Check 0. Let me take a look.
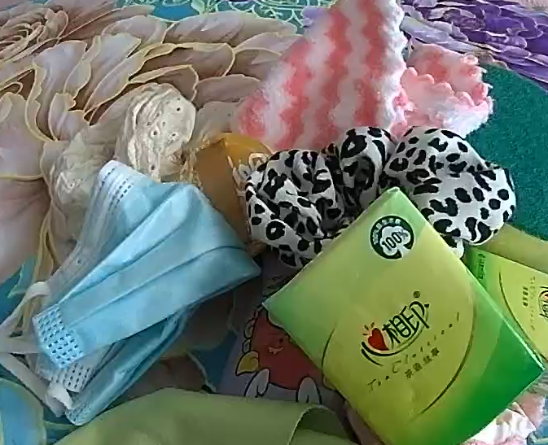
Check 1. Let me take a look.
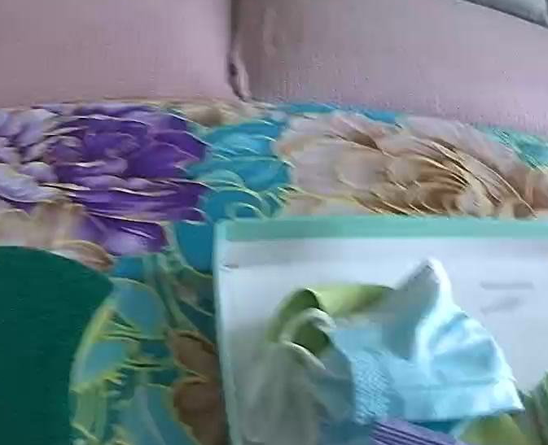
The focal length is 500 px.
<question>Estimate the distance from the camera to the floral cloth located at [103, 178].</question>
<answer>roughly 28.7 cm</answer>
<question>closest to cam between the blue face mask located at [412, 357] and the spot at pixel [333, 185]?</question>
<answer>the blue face mask located at [412, 357]</answer>
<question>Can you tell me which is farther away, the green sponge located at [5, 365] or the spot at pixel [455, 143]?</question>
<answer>the spot at pixel [455, 143]</answer>
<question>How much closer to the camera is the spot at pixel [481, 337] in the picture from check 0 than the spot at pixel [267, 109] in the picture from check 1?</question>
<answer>24.9 cm</answer>
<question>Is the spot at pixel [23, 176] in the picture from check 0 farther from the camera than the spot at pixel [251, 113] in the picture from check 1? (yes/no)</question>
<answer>no</answer>
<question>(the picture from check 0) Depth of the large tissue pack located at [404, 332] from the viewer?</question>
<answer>roughly 11.8 cm</answer>
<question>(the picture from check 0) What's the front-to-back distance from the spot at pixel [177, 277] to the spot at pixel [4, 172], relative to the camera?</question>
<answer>roughly 10.6 cm</answer>
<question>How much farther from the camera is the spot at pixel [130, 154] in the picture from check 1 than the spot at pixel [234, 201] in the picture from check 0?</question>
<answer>11.9 cm</answer>
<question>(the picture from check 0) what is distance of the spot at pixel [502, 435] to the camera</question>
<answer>roughly 13.2 cm</answer>
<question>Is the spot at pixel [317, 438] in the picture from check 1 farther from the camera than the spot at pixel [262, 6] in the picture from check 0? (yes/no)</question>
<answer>no</answer>
